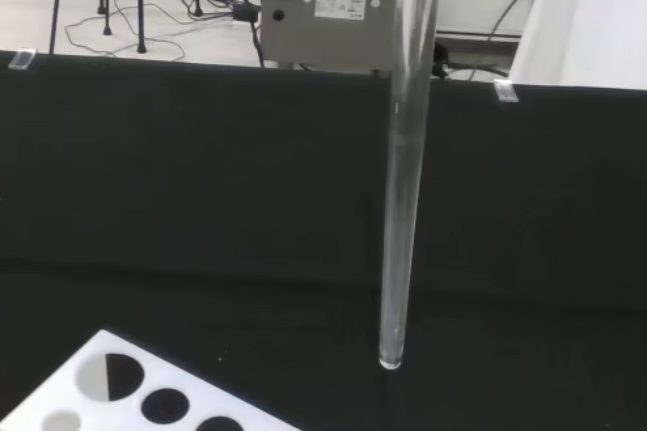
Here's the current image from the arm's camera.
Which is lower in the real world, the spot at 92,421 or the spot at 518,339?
spot at 518,339
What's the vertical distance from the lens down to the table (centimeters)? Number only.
37.0
